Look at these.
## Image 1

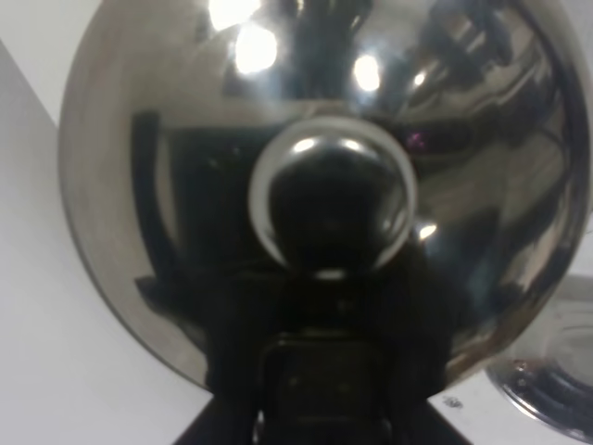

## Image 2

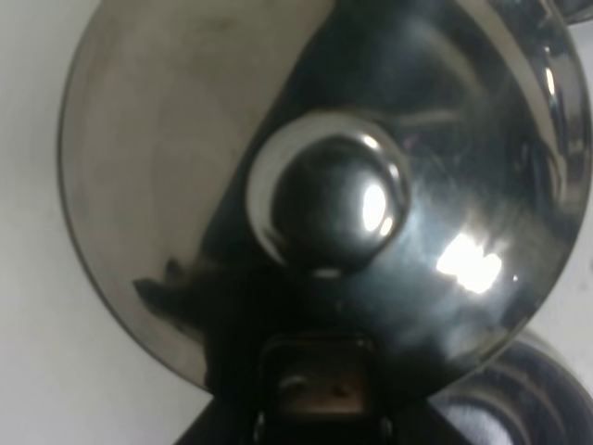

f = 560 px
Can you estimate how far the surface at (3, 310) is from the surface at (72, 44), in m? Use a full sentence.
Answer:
distance from the surface at (72, 44) to the surface at (3, 310) is roughly 0.104 meters
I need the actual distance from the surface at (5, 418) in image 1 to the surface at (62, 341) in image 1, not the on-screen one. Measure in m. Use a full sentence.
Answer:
The distance separating the surface at (5, 418) in image 1 and the surface at (62, 341) in image 1 is roughly 0.060 meters.
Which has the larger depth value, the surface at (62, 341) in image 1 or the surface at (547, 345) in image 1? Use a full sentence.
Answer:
Comparing the surface at (62, 341) in image 1 with the surface at (547, 345) in image 1, the object at greater depth is the surface at (62, 341) in image 1.
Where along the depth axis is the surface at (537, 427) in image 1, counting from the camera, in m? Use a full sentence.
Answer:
The image puts the surface at (537, 427) in image 1 at a depth of 0.293 meters.
